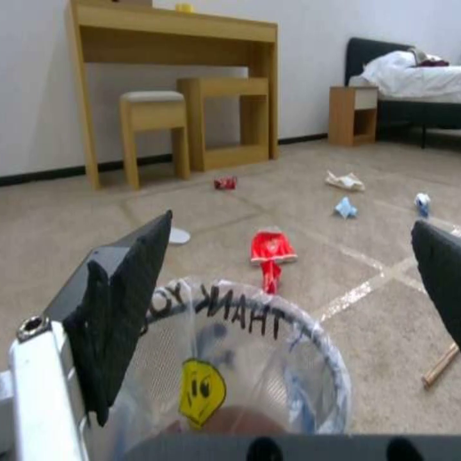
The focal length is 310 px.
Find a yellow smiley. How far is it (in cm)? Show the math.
Location: (202, 389)
Opposite edges: (181, 392), (225, 396)
Apparent span = √((225 - 181)² + (396 - 392)²) = 44 px
Physical span ≈ 5.3 cm
Depth = focal length · physical span / apparent span = 310 · 5.3 / 44 = 37.3 cm
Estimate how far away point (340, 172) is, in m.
2.198
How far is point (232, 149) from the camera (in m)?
2.377
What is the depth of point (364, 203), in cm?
162.6
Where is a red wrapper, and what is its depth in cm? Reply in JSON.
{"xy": [271, 269], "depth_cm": 95.7}
